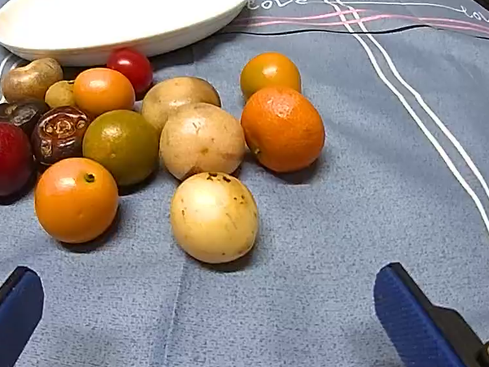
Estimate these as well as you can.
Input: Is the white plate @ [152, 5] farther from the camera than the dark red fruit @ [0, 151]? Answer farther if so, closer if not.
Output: Farther.
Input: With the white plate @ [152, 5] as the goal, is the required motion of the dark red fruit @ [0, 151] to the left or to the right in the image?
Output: Right.
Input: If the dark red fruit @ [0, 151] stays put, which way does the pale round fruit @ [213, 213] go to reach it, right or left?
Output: Left.
